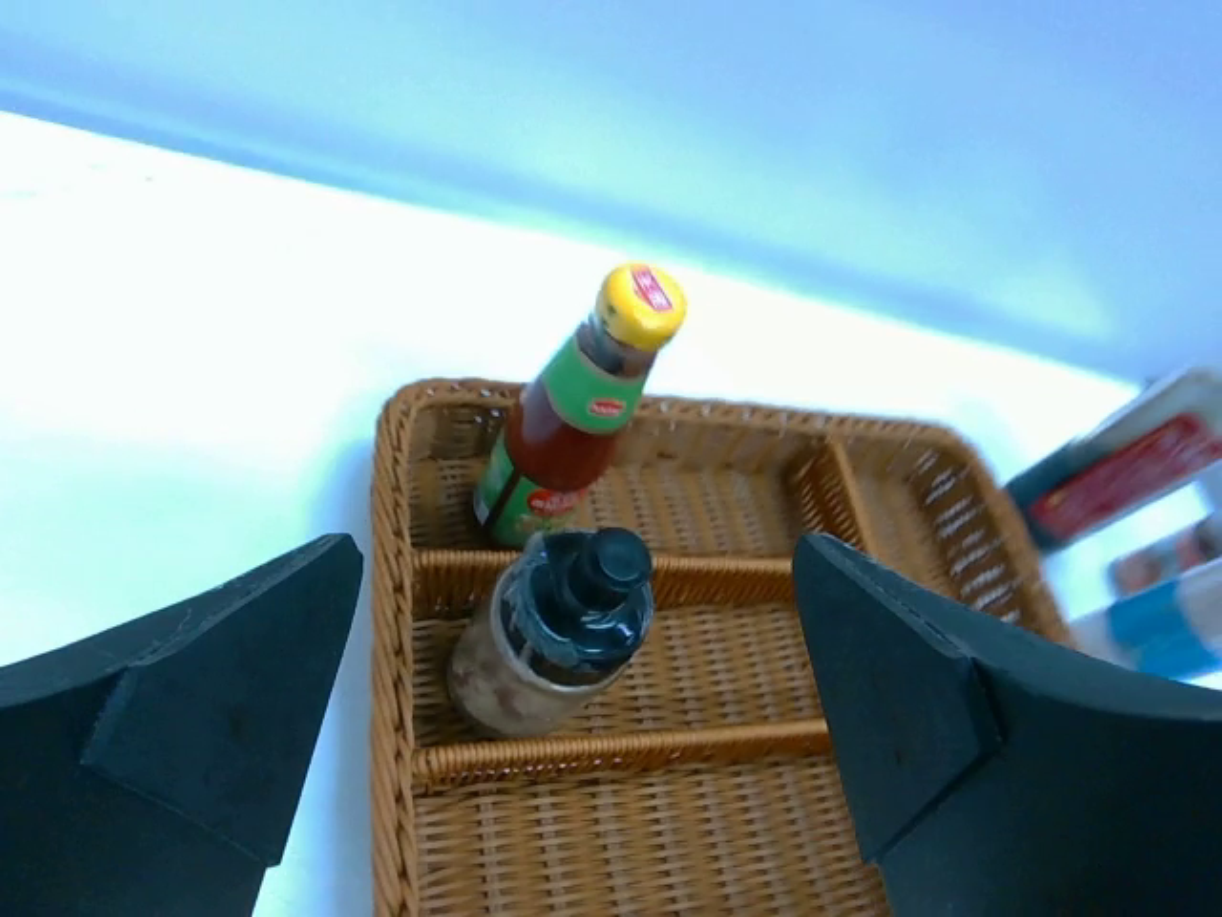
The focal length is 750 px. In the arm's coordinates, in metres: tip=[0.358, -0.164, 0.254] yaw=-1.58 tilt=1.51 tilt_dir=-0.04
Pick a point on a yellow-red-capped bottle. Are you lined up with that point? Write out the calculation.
Yellow-red-capped bottle: pixel (575, 409)
Going straight down, the gripper lands at: (421, 765)
Error right in the picture ≈ 0.031 m
Error up in the picture ≈ 0.119 m
Picture right, in the arm's axes = (cos(yaw), sin(yaw)) = (cos(-1.58), sin(-1.58)) = (-0.009, -1.000)
Picture up, in the arm's axes = (-sin(yaw), cos(yaw)) = (1.000, -0.009)
Move = error right × picture right + error up × picture up = 0.031 × (-0.009, -1.000) + 0.119 × (1.000, -0.009) = (0.119, -0.032) m
New position = tip + move = (0.358, -0.164) + (0.119, -0.032) = (0.477, -0.196) m
Distance to move = √(0.119² + (-0.032)²) = 0.123 m
Lined up (within 0.02 m)? 0.123 ≥ 0.02, so no
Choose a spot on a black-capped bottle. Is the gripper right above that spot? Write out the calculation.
Black-capped bottle: pixel (556, 633)
Going straight down, the gripper lands at: (421, 765)
Error right in the picture ≈ 0.035 m
Error up in the picture ≈ 0.036 m
Picture right, in the arm's axes = (cos(yaw), sin(yaw)) = (cos(-1.58), sin(-1.58)) = (-0.009, -1.000)
Picture up, in the arm's axes = (-sin(yaw), cos(yaw)) = (1.000, -0.009)
Move = error right × picture right + error up × picture up = 0.035 × (-0.009, -1.000) + 0.036 × (1.000, -0.009) = (0.036, -0.035) m
New position = tip + move = (0.358, -0.164) + (0.036, -0.035) = (0.394, -0.199) m
Distance to move = √(0.036² + (-0.035)²) = 0.050 m
Lined up (within 0.02 m)? 0.050 ≥ 0.02, so no
